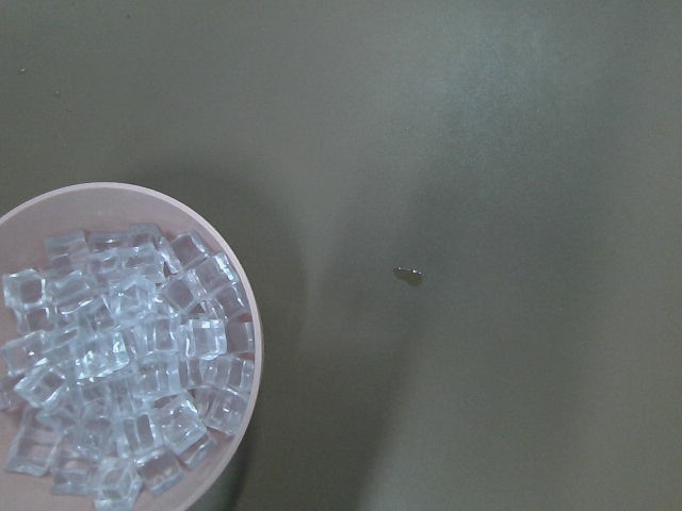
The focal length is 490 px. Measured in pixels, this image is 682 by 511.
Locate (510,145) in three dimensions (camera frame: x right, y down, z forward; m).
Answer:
(0.127, -0.082, 0.371)

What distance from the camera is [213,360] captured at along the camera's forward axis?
30.9 centimetres

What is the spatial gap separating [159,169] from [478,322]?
27.3cm

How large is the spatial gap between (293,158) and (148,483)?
24.5cm

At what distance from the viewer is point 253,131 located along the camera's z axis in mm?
391

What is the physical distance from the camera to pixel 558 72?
14.86 inches

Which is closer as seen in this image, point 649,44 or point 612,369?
point 612,369

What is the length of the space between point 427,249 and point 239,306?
0.143 meters

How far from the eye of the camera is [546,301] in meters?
0.349

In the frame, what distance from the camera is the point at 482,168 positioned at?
0.370 metres

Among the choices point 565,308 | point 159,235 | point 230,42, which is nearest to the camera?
point 159,235

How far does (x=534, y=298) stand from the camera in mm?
350

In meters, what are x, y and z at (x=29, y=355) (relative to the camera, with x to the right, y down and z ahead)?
(-0.198, 0.064, 0.310)

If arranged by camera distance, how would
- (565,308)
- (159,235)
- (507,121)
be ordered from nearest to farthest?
(159,235)
(565,308)
(507,121)

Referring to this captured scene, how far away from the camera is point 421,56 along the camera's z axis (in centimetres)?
39.0

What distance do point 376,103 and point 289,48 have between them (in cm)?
8.7

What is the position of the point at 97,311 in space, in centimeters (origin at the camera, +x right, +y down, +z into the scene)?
(-15.4, 3.6, 31.0)

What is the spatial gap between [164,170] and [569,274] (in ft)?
1.038

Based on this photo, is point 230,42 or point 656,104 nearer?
point 656,104

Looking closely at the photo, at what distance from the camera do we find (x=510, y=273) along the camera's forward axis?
35.5cm

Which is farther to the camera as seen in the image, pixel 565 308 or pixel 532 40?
pixel 532 40

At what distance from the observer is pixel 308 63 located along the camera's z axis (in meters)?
0.397

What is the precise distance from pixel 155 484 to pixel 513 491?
232 mm
